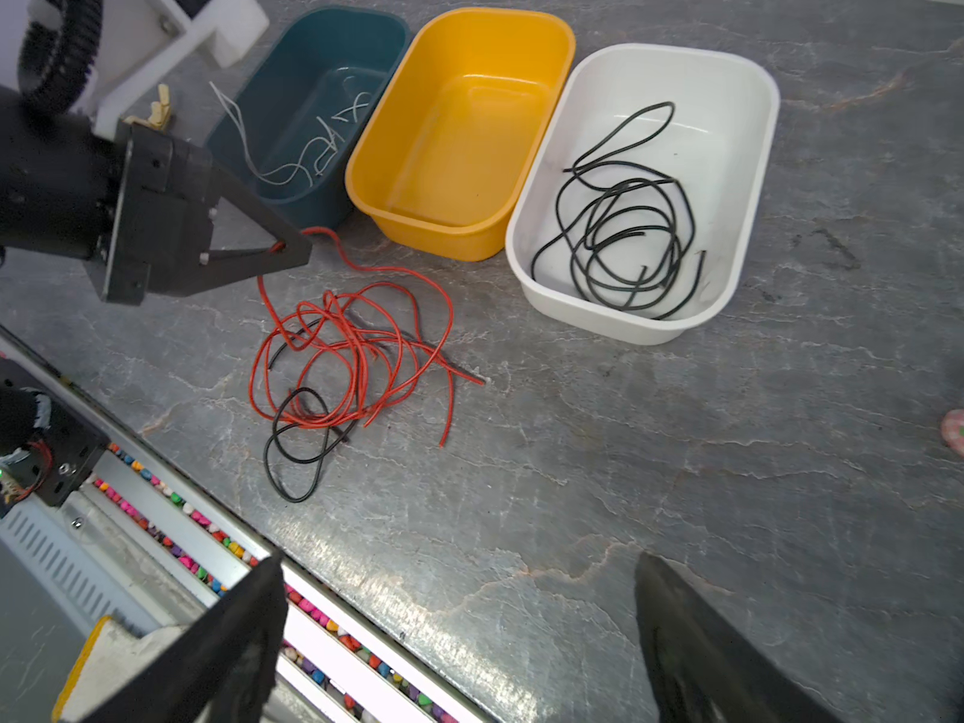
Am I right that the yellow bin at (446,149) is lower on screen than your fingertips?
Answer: no
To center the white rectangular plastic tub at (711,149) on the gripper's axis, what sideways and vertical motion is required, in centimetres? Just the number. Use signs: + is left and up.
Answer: [-23.9, 7.2]
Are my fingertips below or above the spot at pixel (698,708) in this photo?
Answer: above
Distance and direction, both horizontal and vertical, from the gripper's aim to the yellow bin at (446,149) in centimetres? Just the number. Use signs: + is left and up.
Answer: [0.8, 7.0]
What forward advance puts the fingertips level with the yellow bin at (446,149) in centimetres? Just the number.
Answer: 42.1
